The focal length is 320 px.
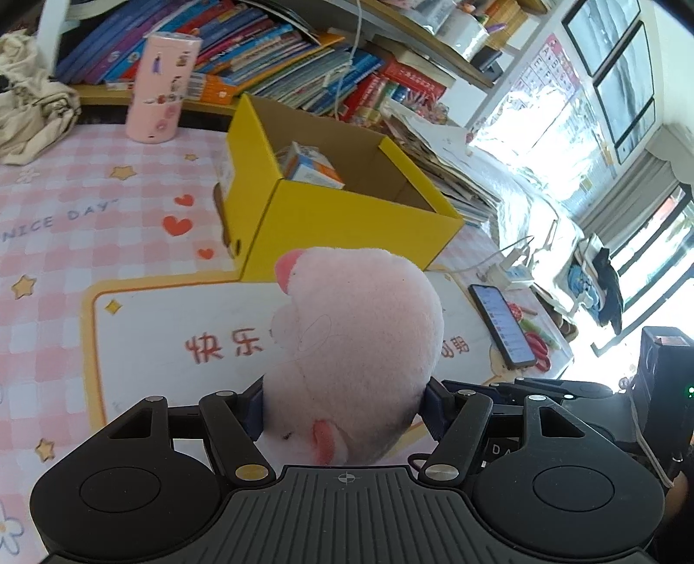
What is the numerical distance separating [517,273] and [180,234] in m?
0.613

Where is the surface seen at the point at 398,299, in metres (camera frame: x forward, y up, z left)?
(0.117, 0.000, -0.018)

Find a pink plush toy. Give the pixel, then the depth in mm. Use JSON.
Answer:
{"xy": [360, 347], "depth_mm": 112}

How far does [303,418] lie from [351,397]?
0.019 meters

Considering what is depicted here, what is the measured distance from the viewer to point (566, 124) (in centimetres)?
133.4

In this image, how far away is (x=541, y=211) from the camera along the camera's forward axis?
5.069 ft

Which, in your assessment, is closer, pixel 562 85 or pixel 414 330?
pixel 414 330

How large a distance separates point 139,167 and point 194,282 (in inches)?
8.13

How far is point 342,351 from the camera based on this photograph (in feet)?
0.368

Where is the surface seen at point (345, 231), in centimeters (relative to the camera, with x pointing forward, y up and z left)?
(29.6, 6.3, 0.3)

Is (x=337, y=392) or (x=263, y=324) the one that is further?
(x=263, y=324)

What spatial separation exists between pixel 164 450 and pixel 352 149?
1.571ft

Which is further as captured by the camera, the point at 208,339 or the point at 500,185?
the point at 500,185

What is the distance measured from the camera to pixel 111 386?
0.178m

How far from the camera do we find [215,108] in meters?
0.450

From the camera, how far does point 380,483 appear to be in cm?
5.6

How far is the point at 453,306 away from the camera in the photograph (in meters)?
0.454

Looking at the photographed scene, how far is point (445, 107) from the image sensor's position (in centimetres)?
71.1
